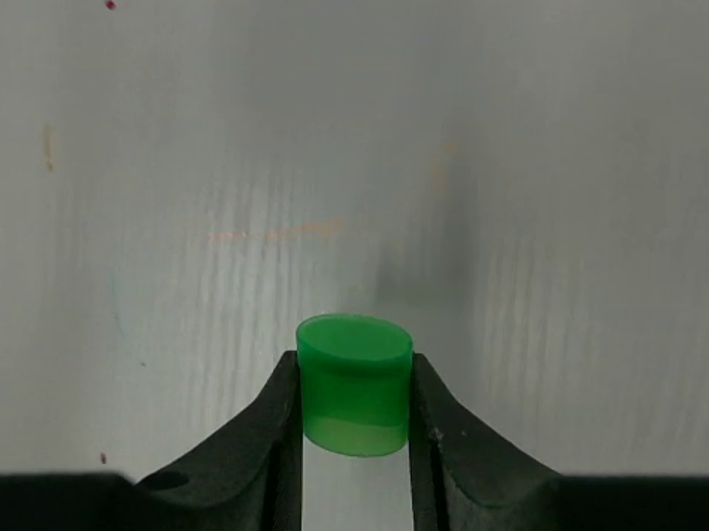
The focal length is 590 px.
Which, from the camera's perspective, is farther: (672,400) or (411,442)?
(672,400)

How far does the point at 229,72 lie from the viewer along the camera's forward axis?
169 millimetres

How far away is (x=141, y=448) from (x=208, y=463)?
11.9 centimetres

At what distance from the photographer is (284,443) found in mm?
92

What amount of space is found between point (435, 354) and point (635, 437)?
0.063 meters

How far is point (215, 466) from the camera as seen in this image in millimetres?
80

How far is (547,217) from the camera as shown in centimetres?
16.2

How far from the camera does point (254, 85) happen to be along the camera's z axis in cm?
16.9

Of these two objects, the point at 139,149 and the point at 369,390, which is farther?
the point at 139,149

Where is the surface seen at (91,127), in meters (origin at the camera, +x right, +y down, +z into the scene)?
(-0.078, -0.041, 0.176)

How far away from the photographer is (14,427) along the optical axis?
0.191 meters

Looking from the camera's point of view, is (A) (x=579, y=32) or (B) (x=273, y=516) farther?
(A) (x=579, y=32)

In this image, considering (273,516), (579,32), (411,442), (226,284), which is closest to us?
(273,516)

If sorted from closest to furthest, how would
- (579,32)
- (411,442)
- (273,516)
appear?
(273,516) → (411,442) → (579,32)

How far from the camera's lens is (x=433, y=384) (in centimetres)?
12.1

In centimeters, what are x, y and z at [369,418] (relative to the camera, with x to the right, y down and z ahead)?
(0.3, 3.5, 13.1)

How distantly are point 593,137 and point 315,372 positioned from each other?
9.8 centimetres

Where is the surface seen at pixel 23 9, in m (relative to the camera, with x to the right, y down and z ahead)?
(-0.098, -0.075, 0.175)

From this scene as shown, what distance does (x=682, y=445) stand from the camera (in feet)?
0.535

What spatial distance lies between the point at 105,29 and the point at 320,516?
0.525ft

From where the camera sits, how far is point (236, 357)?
17.8cm

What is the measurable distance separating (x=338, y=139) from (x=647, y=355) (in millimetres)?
107

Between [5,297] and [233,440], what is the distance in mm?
134
